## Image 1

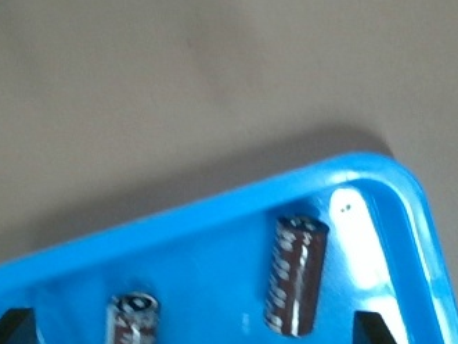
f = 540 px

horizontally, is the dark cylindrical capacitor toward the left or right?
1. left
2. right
2. right
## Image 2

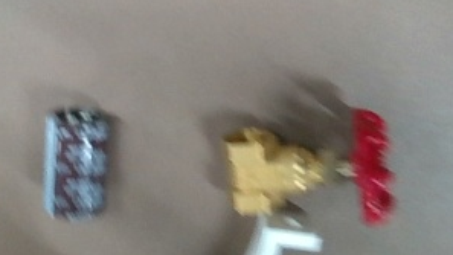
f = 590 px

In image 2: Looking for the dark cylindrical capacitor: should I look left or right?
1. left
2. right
1. left
